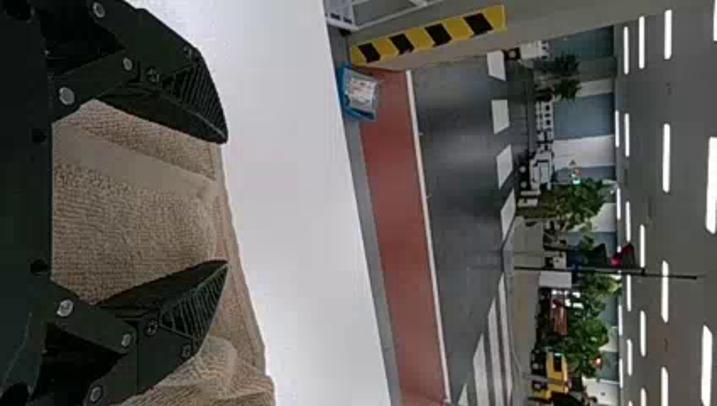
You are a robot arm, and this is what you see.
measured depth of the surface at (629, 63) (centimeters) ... 917.7
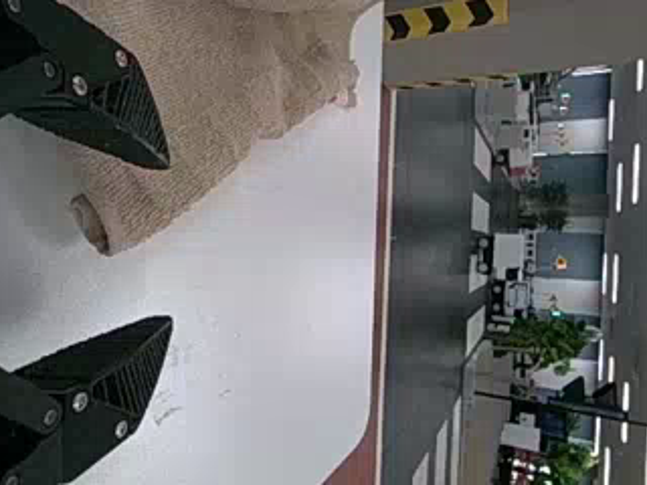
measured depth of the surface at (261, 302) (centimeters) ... 32.7
